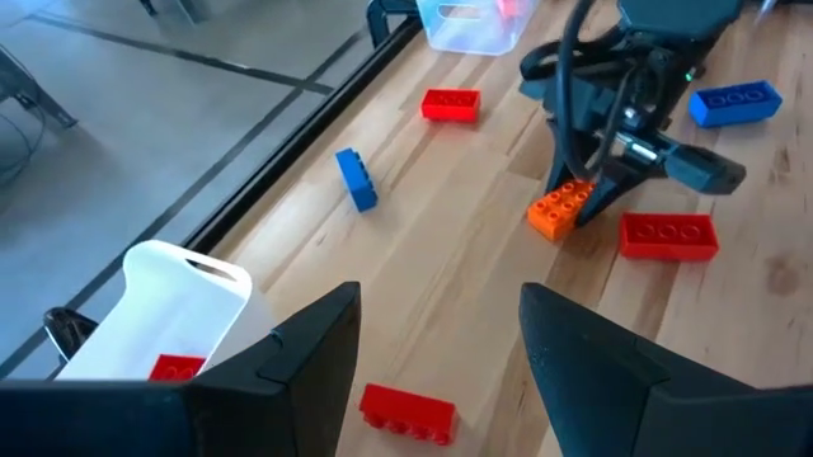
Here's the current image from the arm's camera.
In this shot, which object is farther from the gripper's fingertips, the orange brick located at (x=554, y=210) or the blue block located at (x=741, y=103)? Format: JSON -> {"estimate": "blue block"}
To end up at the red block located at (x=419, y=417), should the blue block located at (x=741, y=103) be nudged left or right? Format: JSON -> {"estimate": "left"}
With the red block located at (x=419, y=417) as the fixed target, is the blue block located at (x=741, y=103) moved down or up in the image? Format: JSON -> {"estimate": "down"}
